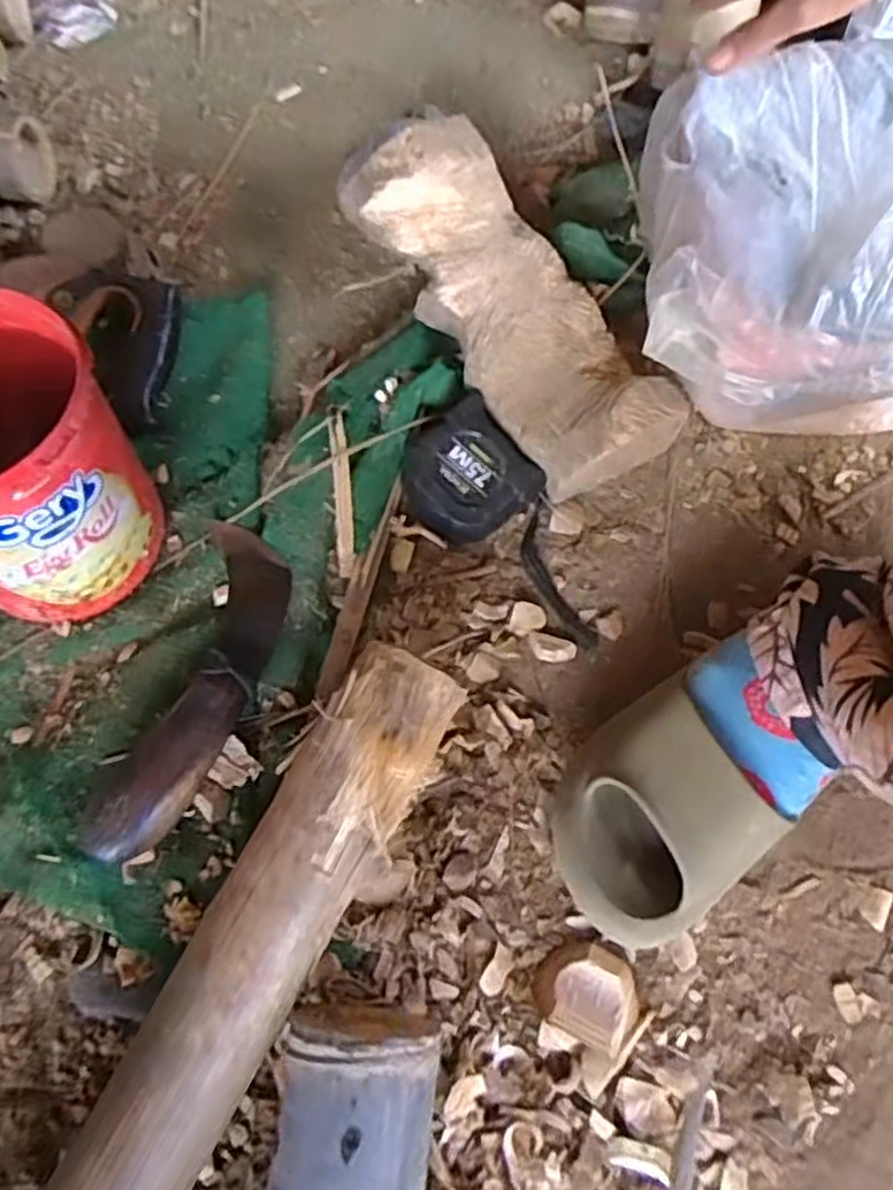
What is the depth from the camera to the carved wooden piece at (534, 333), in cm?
56.5
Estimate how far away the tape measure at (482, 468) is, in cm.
54.1
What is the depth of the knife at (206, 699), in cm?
47.2
